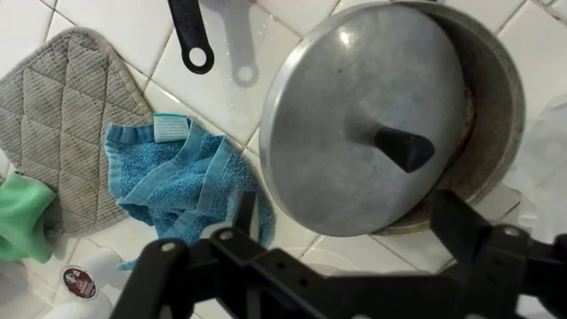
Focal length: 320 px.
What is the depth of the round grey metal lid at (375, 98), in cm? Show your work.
Physical size ≈ 14.9 cm
Endpoints: (295, 219), (429, 18)
Size in pixels = √((429 − 295)² + (219 − 18)²) = 242 px
Depth = focal length × physical size / size in pixels = 320 × 14.9 / 242 = 19.7 cm
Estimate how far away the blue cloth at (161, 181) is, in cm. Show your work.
Physical size ≈ 12.5 cm
Endpoints: (108, 180), (256, 183)
Size in pixels = √((256 − 108)² + (183 − 180)²) = 148 px
Depth = focal length × physical size / size in pixels = 320 × 12.5 / 148 = 27.0 cm
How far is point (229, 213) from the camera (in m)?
0.303
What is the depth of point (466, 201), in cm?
22.9
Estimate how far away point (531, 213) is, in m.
0.275
